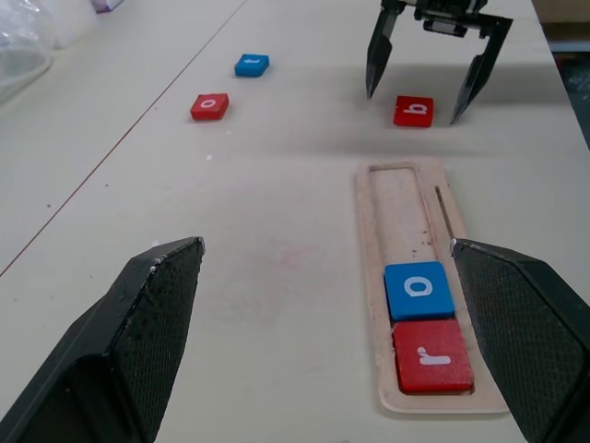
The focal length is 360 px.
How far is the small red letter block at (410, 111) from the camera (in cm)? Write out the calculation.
True span: about 2.9 cm
Edge pixels: (395, 110), (433, 113)
Span in pixels = sqrt((433 - 395)^2 + (113 - 110)^2) = 38 px
Distance = focal length * true span / span in pixels = 360 * 2.9 / 38 = 27.5 cm
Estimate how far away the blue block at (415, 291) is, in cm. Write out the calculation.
True span: about 3.1 cm
Edge pixels: (387, 293), (449, 289)
Span in pixels = sqrt((449 - 387)^2 + (293 - 289)^2) = 62 px
Distance = focal length * true span / span in pixels = 360 * 3.1 / 62 = 18.0 cm
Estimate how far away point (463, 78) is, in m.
0.323
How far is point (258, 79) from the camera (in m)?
0.359
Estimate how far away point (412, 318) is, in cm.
17.6
